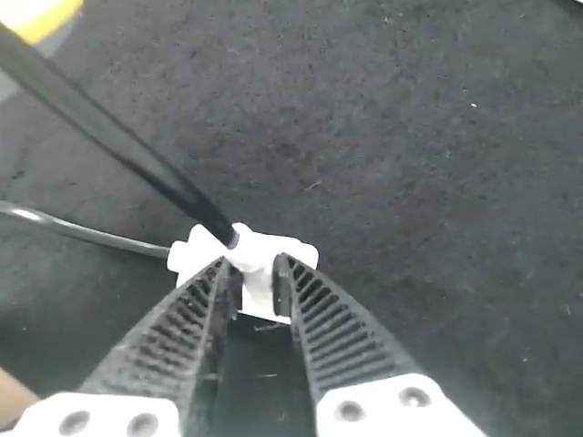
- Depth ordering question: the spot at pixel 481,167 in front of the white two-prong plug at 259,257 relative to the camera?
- no
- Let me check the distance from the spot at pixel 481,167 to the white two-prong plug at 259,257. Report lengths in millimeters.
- about 95 mm
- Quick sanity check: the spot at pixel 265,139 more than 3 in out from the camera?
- yes
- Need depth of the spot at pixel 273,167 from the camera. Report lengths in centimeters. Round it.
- about 17 cm
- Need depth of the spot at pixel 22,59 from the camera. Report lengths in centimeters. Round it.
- about 6 cm
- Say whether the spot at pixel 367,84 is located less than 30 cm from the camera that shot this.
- yes
